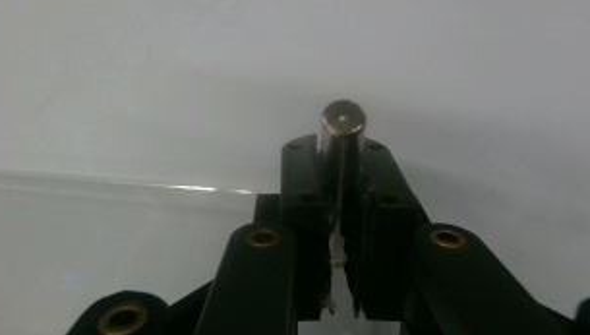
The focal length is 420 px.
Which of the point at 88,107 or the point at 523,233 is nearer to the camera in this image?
the point at 523,233

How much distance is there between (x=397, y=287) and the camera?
0.079 m

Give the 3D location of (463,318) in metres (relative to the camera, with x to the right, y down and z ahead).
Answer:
(0.022, 0.020, 0.055)

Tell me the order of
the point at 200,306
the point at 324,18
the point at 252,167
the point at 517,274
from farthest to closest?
the point at 324,18, the point at 252,167, the point at 517,274, the point at 200,306

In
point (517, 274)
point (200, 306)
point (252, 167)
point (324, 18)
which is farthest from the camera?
point (324, 18)

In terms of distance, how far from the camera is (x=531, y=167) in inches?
5.04

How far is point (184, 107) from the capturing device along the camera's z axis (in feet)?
0.501

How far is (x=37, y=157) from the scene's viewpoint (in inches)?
5.87

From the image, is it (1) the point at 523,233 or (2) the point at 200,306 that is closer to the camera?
(2) the point at 200,306

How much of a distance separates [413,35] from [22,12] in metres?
0.174

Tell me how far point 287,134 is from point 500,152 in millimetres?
68

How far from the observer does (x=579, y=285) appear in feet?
0.367

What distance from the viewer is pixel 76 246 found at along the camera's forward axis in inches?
5.18

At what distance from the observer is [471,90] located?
143 mm

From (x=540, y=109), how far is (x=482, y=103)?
18 millimetres

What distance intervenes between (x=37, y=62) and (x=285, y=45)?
0.105m

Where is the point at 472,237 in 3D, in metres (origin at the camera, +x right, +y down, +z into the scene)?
(0.031, 0.012, 0.073)

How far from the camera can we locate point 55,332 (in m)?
0.120

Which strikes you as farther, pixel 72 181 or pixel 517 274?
pixel 72 181

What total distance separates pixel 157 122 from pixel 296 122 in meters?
0.051

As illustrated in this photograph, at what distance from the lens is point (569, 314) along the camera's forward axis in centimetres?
10.9

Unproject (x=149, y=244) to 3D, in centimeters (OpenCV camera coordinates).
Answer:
(-4.5, 2.4, 12.9)

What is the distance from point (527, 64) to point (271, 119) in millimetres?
91
